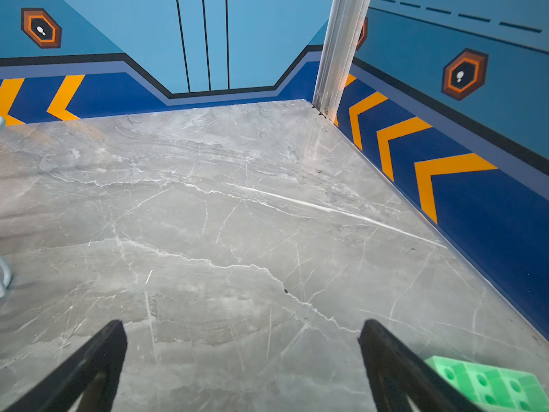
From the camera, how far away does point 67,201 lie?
0.22m

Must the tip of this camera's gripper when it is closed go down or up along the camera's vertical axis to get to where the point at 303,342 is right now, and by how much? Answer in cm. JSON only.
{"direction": "down", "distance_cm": 4.2}

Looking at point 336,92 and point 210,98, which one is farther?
point 336,92

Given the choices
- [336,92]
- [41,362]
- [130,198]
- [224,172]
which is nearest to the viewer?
[41,362]

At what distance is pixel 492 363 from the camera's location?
0.18 metres

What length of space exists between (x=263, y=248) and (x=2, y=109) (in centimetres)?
46.3

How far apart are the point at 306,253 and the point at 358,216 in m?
0.08

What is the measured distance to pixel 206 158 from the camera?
30.0 centimetres

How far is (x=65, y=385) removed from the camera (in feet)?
0.19

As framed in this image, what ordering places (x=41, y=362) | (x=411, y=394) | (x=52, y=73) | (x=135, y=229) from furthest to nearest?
(x=52, y=73) > (x=135, y=229) > (x=41, y=362) > (x=411, y=394)

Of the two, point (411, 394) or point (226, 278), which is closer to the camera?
point (411, 394)

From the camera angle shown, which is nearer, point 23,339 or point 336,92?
point 23,339

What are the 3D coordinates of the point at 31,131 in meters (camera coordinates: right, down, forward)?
(-0.361, -0.103, 0.298)

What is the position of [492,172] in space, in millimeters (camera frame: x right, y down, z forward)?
(221, -33, 267)

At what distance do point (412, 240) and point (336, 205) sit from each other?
0.08 m

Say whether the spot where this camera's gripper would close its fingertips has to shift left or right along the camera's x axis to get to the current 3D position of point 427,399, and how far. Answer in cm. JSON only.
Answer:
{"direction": "right", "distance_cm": 5.4}

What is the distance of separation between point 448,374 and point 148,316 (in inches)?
8.07

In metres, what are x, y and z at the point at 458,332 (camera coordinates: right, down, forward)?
(0.135, 0.088, 0.193)

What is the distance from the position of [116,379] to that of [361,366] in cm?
14.9

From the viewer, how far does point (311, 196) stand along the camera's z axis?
0.896 feet

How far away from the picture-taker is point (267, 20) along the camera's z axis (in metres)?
0.37

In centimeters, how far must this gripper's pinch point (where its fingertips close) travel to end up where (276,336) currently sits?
8.6

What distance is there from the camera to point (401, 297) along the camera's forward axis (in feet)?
0.67

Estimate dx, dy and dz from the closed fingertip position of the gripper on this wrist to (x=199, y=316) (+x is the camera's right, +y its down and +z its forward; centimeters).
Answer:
(-4.4, 3.0, 7.6)

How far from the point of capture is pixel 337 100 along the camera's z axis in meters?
0.47

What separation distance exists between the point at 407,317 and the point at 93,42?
0.49 m

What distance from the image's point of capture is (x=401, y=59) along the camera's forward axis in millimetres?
336
